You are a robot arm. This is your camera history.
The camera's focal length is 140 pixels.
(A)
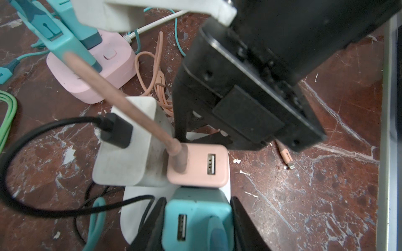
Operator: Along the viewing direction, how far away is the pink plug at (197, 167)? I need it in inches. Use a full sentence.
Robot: The range from the camera to the pink plug at (197, 167) is 3.6 inches.
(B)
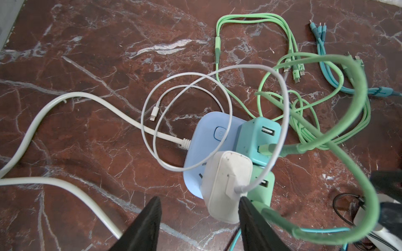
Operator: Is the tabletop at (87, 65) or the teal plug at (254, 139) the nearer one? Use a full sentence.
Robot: When the tabletop at (87, 65) and the teal plug at (254, 139) are compared by distance to the camera, the closer is the teal plug.
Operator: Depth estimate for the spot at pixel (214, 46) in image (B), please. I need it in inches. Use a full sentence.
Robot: The camera depth at the spot at pixel (214, 46) in image (B) is 9.1 inches.
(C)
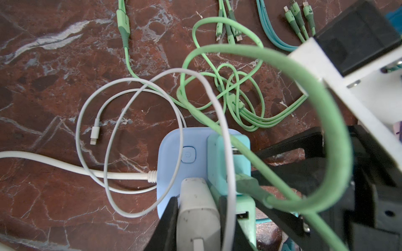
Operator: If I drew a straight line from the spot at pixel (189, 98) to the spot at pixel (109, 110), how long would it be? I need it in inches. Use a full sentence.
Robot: distance from the spot at pixel (189, 98) to the spot at pixel (109, 110) is roughly 3.8 inches
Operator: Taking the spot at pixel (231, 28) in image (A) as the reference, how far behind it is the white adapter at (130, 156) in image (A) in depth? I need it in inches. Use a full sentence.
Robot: Subtracting the depth of the spot at pixel (231, 28) in image (A) from that of the white adapter at (130, 156) in image (A) gives 0.9 inches.
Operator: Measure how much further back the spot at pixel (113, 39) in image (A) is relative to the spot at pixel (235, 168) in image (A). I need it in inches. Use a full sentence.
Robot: Seen from the camera, the spot at pixel (113, 39) in image (A) lies further off than the spot at pixel (235, 168) in image (A) by about 1.4 inches.
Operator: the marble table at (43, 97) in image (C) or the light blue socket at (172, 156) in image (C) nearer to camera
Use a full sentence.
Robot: Looking at the marble table at (43, 97) in image (C) and the light blue socket at (172, 156) in image (C), what sits nearer the lens is the light blue socket.
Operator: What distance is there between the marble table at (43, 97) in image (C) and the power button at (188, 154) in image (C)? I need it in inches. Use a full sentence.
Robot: The distance of the marble table at (43, 97) in image (C) from the power button at (188, 154) in image (C) is about 7.0 inches.
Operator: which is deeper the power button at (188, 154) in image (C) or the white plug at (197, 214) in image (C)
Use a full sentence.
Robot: Measured from the camera, the farther of the power button at (188, 154) in image (C) and the white plug at (197, 214) in image (C) is the power button.
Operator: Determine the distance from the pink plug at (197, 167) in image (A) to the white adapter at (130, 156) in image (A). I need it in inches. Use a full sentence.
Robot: The pink plug at (197, 167) in image (A) and the white adapter at (130, 156) in image (A) are 1.6 inches apart.
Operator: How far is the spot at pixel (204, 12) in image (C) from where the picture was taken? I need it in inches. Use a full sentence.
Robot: The camera depth at the spot at pixel (204, 12) in image (C) is 7.5 inches.
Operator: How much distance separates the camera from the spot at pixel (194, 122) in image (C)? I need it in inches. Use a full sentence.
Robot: The spot at pixel (194, 122) in image (C) sits 7.0 inches from the camera.
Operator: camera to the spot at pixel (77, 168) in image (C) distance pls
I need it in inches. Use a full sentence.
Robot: From where the picture was taken, the spot at pixel (77, 168) in image (C) is about 6.2 inches away.
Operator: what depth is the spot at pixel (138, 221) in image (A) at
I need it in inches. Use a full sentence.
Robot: The camera depth at the spot at pixel (138, 221) in image (A) is 5.6 inches.
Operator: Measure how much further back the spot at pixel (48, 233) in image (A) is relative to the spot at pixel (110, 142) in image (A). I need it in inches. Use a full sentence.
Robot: Relative to the spot at pixel (110, 142) in image (A), the spot at pixel (48, 233) in image (A) is further back by 2.5 inches.
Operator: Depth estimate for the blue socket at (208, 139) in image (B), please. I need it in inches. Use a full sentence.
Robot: Relative to the camera, the blue socket at (208, 139) in image (B) sits at a depth of 6.5 inches.
